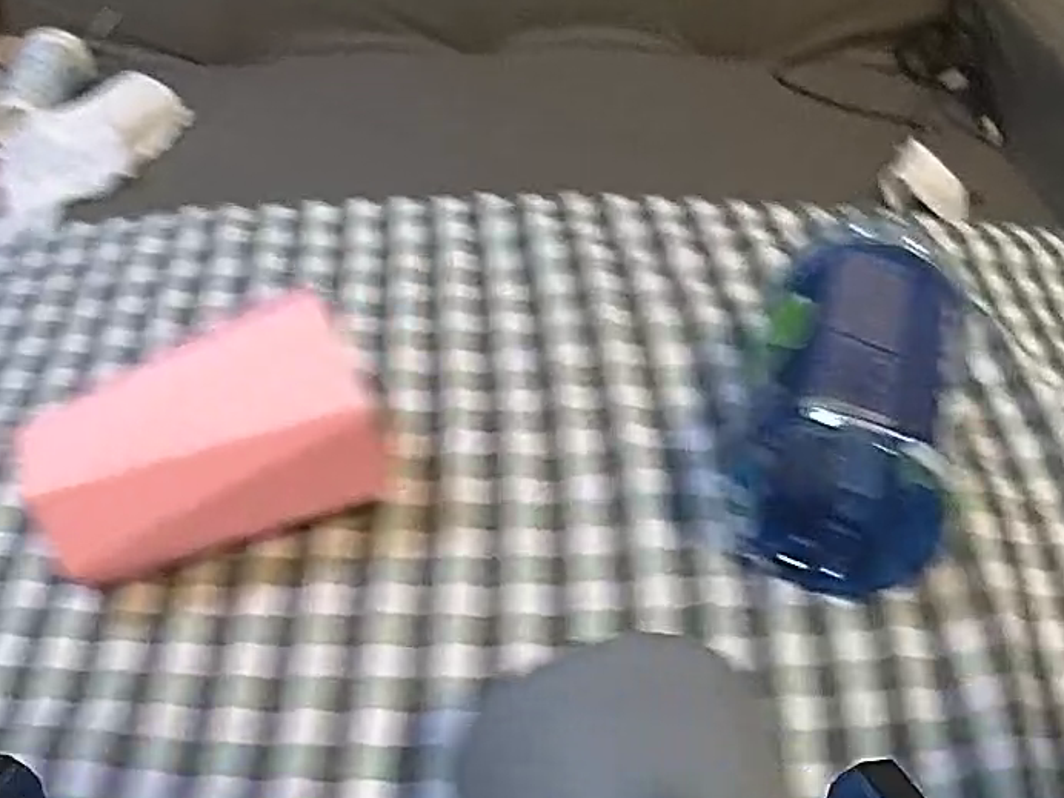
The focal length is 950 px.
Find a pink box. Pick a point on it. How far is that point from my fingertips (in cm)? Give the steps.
Where the fingertips would meet: at (428, 743), depth ≈ 13.1 cm
Pink box: at (249, 432), depth ≈ 24.0 cm
Forward = object depth - fingertip depth = 24.0 - 13.1 = 10.9 cm
Right of the fingertips ≈ -4.6 cm
Down from the fingertips ≈ -5.1 cm
Straight-line distance = √(forward² + right² + down²) = √(10.9² + (-4.6)² + (-5.1)²) = 12.9 cm
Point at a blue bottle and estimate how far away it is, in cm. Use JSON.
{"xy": [838, 466], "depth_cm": 22.3}
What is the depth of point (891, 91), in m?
0.91
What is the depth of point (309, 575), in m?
0.27
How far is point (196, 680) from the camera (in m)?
0.25
